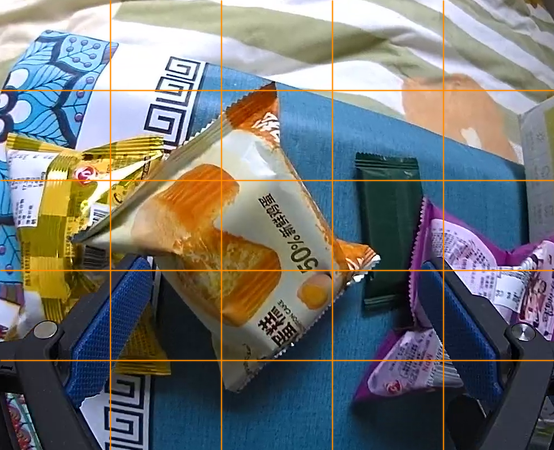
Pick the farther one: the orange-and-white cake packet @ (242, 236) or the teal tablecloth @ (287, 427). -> the teal tablecloth
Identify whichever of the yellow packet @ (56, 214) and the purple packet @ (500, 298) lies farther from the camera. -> the purple packet
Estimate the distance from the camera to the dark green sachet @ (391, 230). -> roughly 19.8 centimeters
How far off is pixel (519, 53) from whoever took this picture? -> roughly 54.8 centimeters
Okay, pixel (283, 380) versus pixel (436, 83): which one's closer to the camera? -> pixel (283, 380)
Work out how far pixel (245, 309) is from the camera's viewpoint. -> roughly 12.3 centimeters
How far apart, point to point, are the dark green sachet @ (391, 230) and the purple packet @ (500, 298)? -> roughly 7.9 centimeters
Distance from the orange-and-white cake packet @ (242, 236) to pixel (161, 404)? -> roughly 11.1 centimeters
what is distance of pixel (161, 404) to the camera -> roughly 15.7 centimeters
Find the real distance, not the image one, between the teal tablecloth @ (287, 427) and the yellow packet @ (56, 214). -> roughly 15.7 centimeters
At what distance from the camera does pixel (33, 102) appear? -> roughly 15.2 centimeters
